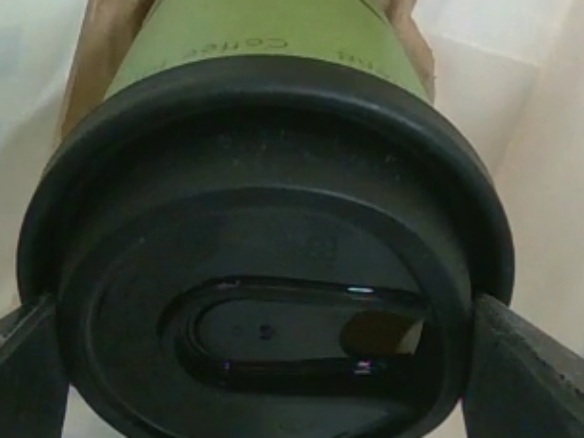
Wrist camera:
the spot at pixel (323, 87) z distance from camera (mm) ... 133
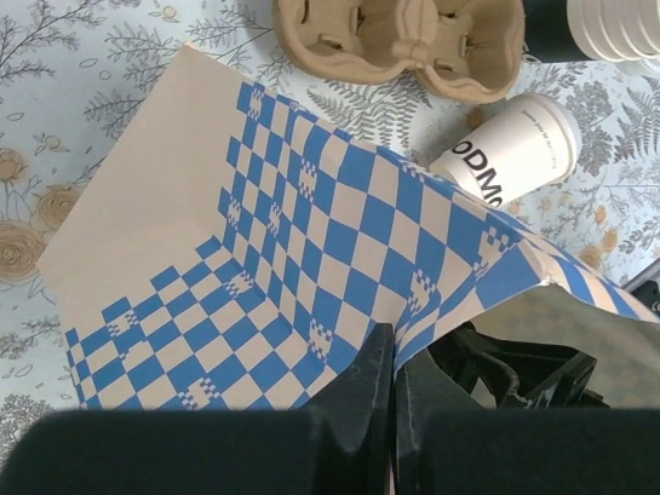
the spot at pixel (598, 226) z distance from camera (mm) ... 589
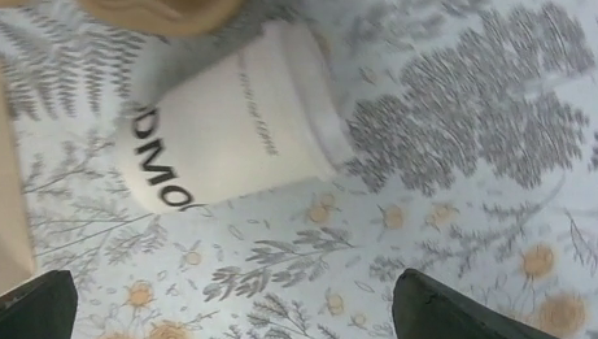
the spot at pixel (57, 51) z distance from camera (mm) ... 361
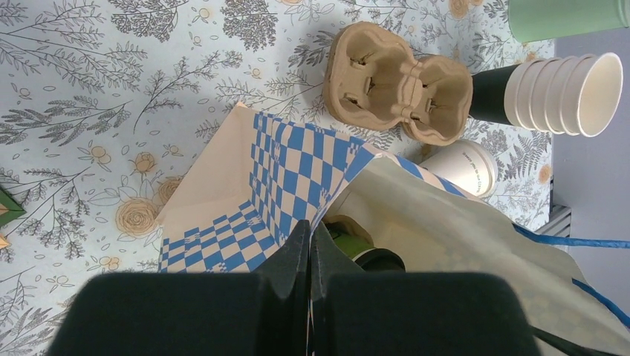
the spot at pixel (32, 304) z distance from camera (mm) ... 291
